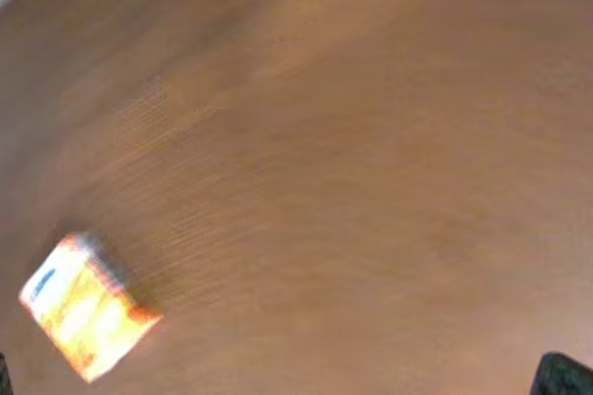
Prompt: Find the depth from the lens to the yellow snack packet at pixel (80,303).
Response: About 343 mm.

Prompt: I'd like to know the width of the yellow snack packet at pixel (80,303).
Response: About 81 mm.

